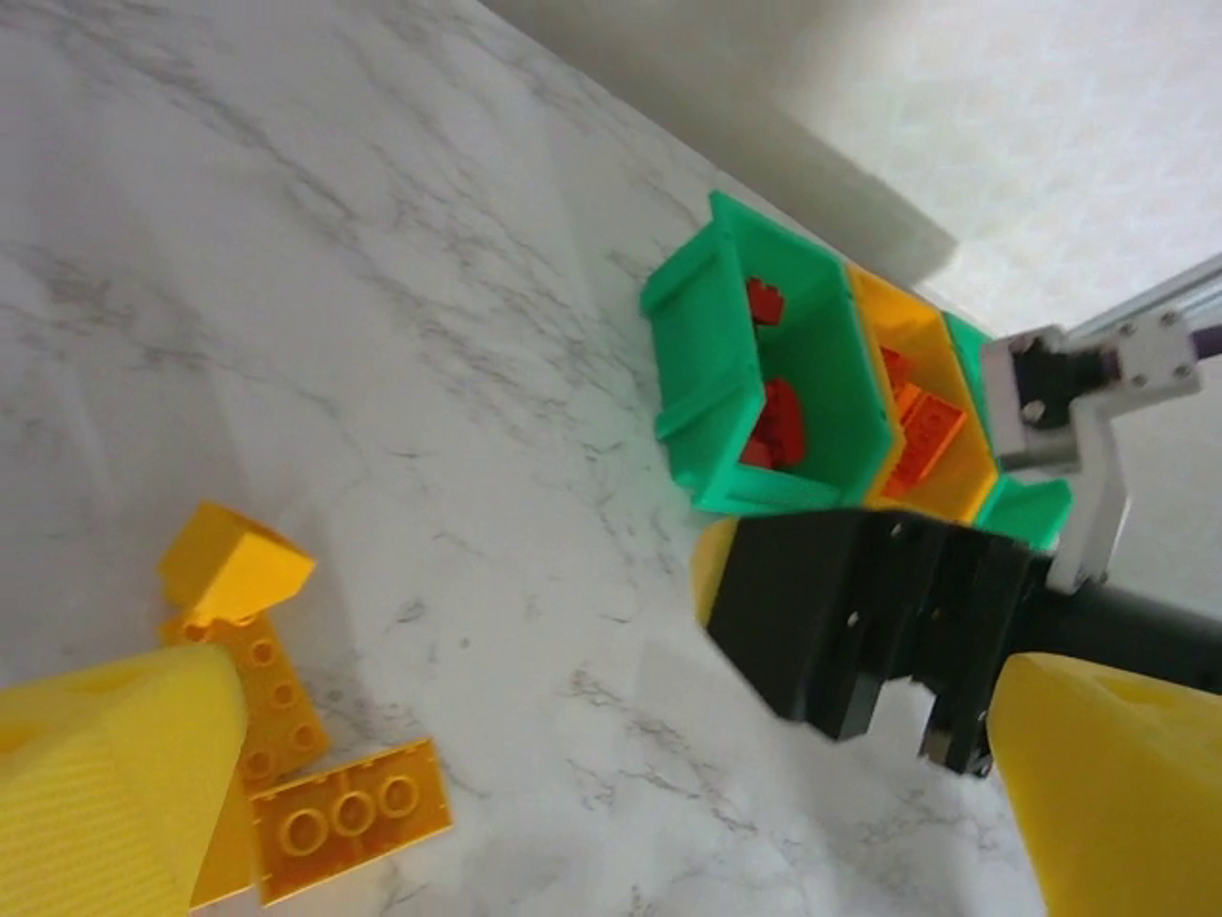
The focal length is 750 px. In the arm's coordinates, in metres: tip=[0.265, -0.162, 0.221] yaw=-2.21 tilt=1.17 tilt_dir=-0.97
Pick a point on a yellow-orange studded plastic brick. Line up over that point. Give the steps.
Yellow-orange studded plastic brick: at (329, 822)
Spot straight below the gripper: (242, 800)
Error right in the image ≈ 0.029 m
Error up in the image ≈ -0.004 m
Image right, in the arm's axes = (cos(yaw), sin(yaw)) = (cos(-2.21), sin(-2.21)) = (-0.597, -0.803)
Image up, in the arm's axes = (-sin(yaw), cos(yaw)) = (0.803, -0.597)
Move = error right × image right + error up × image up = 0.029 × (-0.597, -0.803) + (-0.004) × (0.803, -0.597) = (-0.021, -0.021) m
New position = tip + move = (0.265, -0.162) + (-0.021, -0.021) = (0.244, -0.183) m
Distance to move = √((-0.021)² + (-0.021)²) = 0.030 m
Lined up before the move (within 0.02 m)? 0.030 ≥ 0.02, so no
